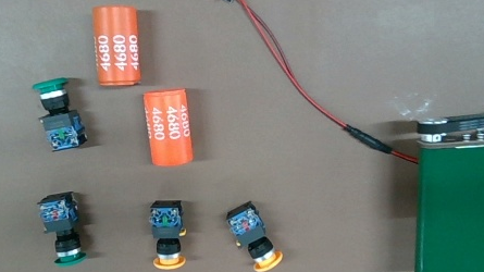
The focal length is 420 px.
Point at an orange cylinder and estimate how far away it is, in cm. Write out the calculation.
Position in the image: (115, 23)
Endpoints: (114, 6), (118, 85)
Apparent size = sqrt((118 - 114)**2 + (85 - 6)**2) = 79 px
True size ~ 7.9 cm
Depth = focal length * true size / apparent size = 420 * 7.9 / 79 = 42.0 cm
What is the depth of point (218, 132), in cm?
49.3
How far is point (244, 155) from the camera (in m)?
0.498
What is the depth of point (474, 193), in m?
0.423
